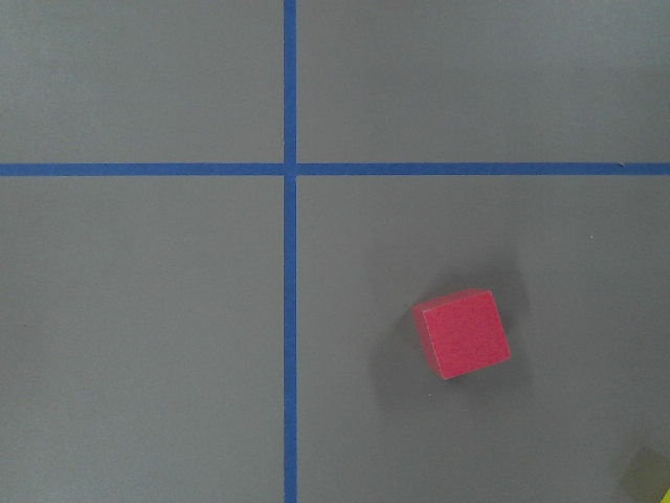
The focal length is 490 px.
What is the distance between the camera and the point at 354,285 in millimeters?
approximately 386 millimetres

If you measured straight from the point at 440,257 to the point at 619,75 with a ruler, what would you get in millimeters?
approximately 210 millimetres

camera to the point at 473,162 distance pls
Answer in millimeters.
approximately 391 millimetres

Please report the distance between the lens and the point at 357,280. Answer in millimeters.
approximately 386 millimetres

